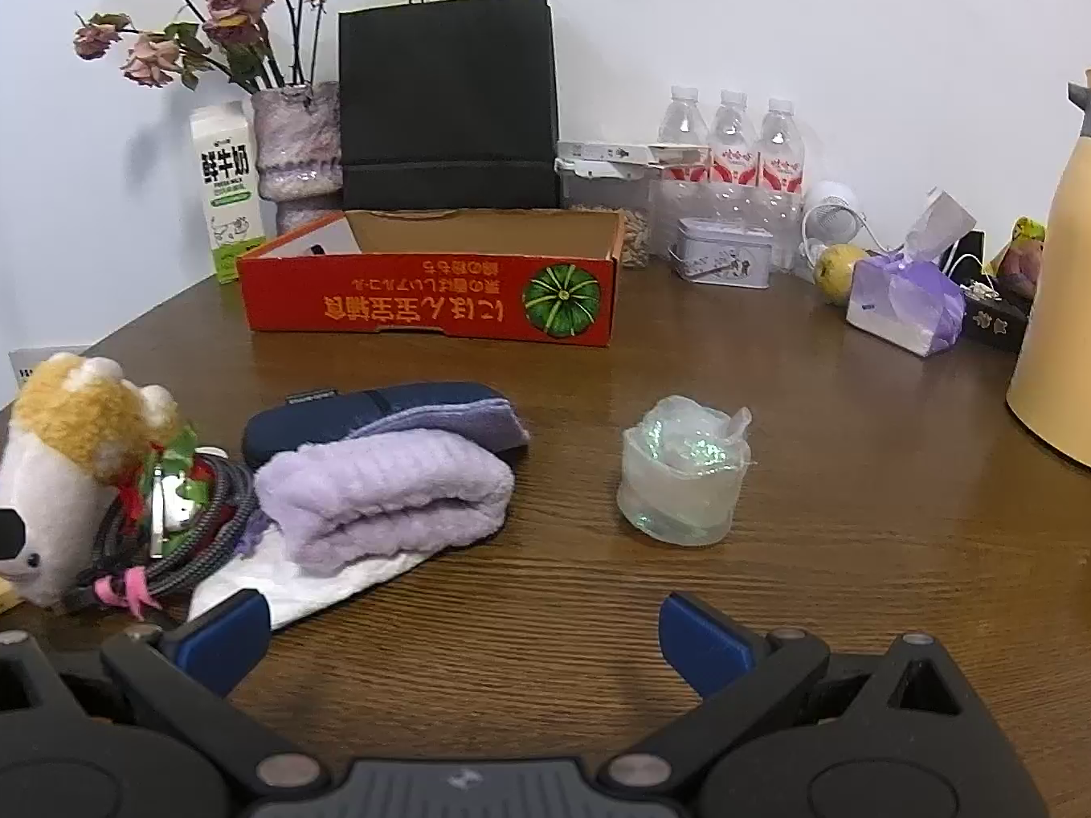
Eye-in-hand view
Operator: If the white bottle at (x=735, y=159) and the white plush toy swapped places, would the white bottle at (x=735, y=159) end up closer to the camera than it is now?
Robot: yes
Operator: If one were laid flat on top of the other, which could completely hide the other from above, the black paper bag at (x=449, y=108) or the purple cloth at (x=418, y=489)?
Robot: the black paper bag
Operator: Suppose a robot must pull the white plush toy, not push it, so it ends up further off-centre in the image. Which side of the white plush toy should the gripper hold, left or right?
Robot: left
Operator: Is the white plush toy's pixel column index in the image higher than the white bottle at (x=735, y=159)'s?
Robot: no
